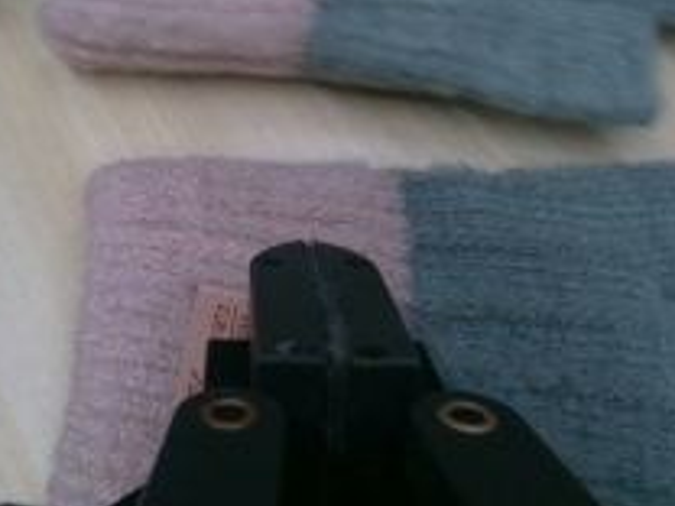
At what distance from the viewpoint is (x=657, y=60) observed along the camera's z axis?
147mm

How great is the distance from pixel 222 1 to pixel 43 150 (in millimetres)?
46

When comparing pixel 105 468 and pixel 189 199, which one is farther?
pixel 189 199

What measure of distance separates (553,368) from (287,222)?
44mm

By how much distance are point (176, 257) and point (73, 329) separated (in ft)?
0.09

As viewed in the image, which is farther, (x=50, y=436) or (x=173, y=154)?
(x=173, y=154)

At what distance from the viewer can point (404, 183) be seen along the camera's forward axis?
12.6cm

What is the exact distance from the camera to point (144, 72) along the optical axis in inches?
5.60

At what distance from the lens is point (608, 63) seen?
0.15 metres

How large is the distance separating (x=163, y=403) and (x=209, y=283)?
1.9 centimetres

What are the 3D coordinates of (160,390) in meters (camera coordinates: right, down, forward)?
(-0.025, 0.019, 0.096)

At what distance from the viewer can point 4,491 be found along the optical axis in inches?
4.33

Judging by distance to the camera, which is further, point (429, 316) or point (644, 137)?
point (644, 137)

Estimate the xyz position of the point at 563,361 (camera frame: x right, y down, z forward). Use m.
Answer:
(0.030, 0.015, 0.100)

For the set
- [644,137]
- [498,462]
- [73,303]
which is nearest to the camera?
[498,462]

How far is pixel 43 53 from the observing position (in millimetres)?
143

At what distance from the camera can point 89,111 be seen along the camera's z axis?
138mm

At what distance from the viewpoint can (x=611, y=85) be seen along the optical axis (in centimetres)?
14.3

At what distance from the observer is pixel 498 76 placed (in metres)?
0.14

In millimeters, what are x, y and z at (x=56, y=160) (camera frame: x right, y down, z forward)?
(-56, -18, 133)

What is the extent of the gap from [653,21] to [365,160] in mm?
68

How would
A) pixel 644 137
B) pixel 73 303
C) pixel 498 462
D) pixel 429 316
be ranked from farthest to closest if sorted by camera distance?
pixel 644 137 → pixel 73 303 → pixel 429 316 → pixel 498 462
